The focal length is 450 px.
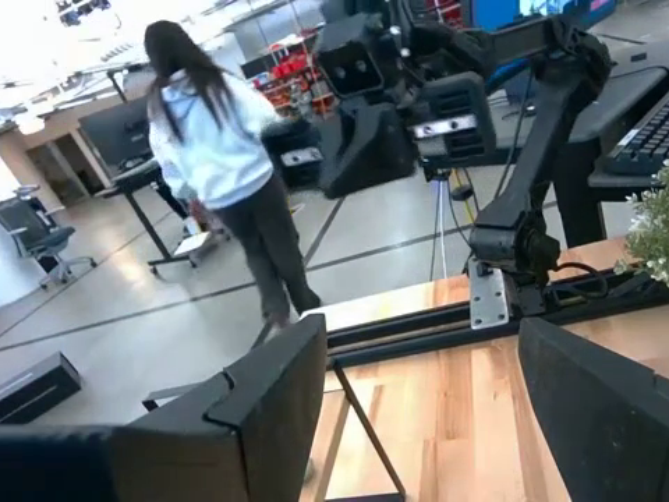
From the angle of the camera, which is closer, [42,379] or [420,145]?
[420,145]

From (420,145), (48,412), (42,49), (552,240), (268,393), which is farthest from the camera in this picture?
(42,49)

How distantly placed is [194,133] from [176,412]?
2194 mm

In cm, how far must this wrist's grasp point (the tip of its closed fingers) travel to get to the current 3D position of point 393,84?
27.9

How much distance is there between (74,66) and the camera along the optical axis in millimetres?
5217

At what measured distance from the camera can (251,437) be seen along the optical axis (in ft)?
0.207

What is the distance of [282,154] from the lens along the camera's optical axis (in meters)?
0.393

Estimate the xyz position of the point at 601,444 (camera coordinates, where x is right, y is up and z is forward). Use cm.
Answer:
(4.4, -3.2, 6.9)

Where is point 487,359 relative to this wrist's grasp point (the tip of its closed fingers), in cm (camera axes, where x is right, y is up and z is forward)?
(17.1, -11.6, 44.2)

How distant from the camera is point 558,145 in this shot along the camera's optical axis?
0.548 m

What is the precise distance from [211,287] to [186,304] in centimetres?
22.6

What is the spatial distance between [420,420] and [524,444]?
0.405ft

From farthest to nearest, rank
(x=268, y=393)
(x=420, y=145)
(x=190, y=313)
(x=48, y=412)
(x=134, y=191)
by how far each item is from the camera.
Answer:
(x=134, y=191) → (x=190, y=313) → (x=48, y=412) → (x=420, y=145) → (x=268, y=393)

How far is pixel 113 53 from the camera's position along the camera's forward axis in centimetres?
524.5

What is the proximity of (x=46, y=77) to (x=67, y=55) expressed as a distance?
12.91 inches

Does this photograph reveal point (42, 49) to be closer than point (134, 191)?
No

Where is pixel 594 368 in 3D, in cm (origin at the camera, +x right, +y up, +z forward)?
(4.4, -2.0, 7.2)

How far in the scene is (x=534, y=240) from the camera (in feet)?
1.666

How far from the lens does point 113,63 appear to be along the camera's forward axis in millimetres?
5279

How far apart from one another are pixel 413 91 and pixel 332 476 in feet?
1.332

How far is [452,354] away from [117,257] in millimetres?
5568

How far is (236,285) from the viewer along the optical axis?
357.6 cm

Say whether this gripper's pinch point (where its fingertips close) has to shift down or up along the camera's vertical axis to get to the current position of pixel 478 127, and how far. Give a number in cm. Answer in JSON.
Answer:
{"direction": "up", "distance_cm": 10.7}

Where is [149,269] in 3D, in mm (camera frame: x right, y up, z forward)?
(-1872, -195, 4832)

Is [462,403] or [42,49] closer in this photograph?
[462,403]

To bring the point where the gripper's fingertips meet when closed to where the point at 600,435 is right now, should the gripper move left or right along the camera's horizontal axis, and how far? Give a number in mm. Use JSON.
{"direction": "right", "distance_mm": 21}

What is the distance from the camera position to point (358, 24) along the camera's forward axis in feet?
1.067
